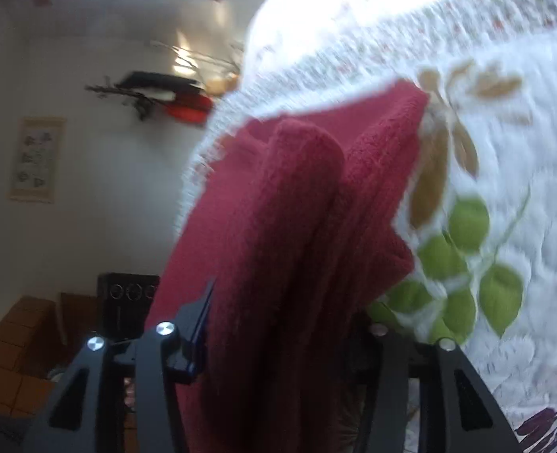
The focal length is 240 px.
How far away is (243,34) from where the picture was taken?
183.8 centimetres

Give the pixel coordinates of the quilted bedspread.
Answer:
[529, 186]

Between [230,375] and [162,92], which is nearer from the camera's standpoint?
[230,375]

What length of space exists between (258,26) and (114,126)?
5.740 feet

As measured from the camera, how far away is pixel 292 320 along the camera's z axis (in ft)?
0.272

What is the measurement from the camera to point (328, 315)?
8.9cm

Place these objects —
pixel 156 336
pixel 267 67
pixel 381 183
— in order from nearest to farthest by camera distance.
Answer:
pixel 156 336
pixel 381 183
pixel 267 67

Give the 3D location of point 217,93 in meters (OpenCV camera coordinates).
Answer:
(-0.661, -1.451, 2.333)

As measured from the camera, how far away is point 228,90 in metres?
2.334

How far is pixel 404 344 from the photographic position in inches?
2.83

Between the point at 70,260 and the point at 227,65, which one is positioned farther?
the point at 227,65

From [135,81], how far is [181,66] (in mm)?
731

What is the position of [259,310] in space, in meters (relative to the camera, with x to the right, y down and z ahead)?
(-0.006, 0.028, 0.079)

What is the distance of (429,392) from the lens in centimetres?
5.7

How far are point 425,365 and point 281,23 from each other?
3.963ft

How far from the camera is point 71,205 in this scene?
1.784 metres

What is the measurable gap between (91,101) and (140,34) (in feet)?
2.950

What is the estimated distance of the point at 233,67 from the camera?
7.870 feet
